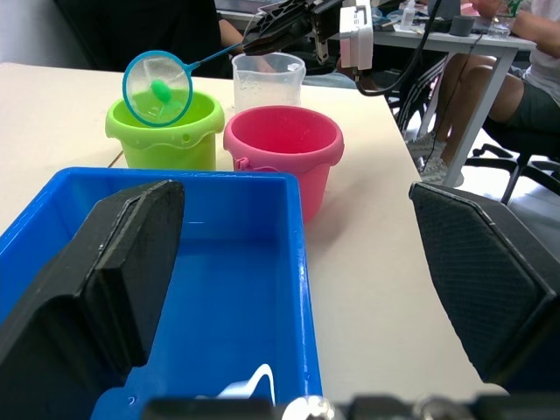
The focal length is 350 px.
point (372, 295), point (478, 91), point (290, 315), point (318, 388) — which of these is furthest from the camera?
point (478, 91)

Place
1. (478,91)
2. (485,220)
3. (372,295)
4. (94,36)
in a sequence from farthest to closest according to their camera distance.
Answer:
(478,91) > (94,36) > (372,295) > (485,220)

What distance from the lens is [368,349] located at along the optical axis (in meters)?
0.227

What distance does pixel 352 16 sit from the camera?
0.297 meters

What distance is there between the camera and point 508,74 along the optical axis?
117.5 cm

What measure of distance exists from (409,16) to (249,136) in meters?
1.098

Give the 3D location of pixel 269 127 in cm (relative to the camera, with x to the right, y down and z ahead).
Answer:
(-0.7, -8.2, 34.5)

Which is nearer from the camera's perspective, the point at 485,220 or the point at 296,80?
the point at 485,220

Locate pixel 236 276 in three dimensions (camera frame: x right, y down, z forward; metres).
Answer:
(-0.031, 0.052, 0.261)

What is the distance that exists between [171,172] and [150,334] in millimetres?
212

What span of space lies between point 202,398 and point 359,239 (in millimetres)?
289

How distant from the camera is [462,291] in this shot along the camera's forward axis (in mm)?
73

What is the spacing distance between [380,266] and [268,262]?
0.319ft

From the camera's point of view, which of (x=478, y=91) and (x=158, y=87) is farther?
(x=478, y=91)

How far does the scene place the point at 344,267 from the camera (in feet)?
0.952

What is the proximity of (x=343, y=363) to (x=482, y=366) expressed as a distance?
0.165 metres

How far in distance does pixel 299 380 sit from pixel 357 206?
0.239 meters

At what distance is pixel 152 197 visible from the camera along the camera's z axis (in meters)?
0.074

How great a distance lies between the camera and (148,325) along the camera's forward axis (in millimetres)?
69

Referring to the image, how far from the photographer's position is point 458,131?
133.6cm

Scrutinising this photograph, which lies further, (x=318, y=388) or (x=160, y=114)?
(x=160, y=114)

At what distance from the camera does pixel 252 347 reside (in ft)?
0.709

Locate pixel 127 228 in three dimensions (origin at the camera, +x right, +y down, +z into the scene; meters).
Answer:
(-0.028, 0.004, 0.063)
